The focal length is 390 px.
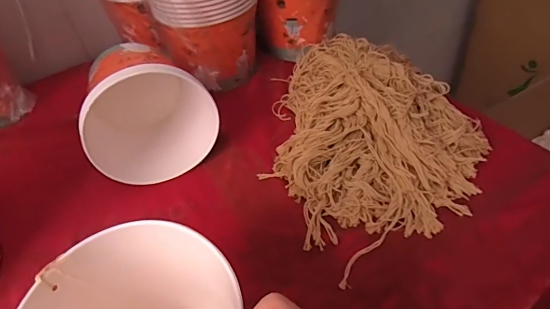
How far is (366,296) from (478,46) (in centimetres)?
152.4

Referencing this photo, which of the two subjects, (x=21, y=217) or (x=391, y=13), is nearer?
(x=21, y=217)

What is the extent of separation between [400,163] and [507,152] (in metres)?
0.15

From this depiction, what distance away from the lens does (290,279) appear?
16.67 inches

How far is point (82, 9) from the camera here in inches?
31.10

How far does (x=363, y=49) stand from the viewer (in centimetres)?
61.9

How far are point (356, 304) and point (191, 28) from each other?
435 mm

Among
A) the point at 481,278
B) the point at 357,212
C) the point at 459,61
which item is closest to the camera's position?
the point at 481,278

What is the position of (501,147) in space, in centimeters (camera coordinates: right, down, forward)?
(29.9, -0.9, 52.1)

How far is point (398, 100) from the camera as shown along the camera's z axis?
51.2 cm

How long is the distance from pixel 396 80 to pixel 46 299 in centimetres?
47.8

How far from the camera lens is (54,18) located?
0.76 meters

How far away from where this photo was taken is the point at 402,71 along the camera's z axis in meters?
0.55

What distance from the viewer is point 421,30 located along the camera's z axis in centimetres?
186.6

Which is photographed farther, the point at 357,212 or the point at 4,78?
the point at 4,78

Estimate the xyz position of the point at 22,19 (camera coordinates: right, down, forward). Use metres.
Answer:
(-0.456, -0.243, 0.712)

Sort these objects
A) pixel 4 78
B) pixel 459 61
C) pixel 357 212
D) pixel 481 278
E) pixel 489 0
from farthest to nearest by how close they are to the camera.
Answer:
pixel 459 61 → pixel 489 0 → pixel 4 78 → pixel 357 212 → pixel 481 278

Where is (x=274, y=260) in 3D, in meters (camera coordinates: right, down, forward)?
(0.000, 0.119, 0.441)

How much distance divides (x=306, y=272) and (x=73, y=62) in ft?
2.19

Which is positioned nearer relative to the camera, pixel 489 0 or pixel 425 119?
pixel 425 119

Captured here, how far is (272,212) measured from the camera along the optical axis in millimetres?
490

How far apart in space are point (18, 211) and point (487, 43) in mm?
1626

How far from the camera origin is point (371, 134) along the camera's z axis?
0.53 metres
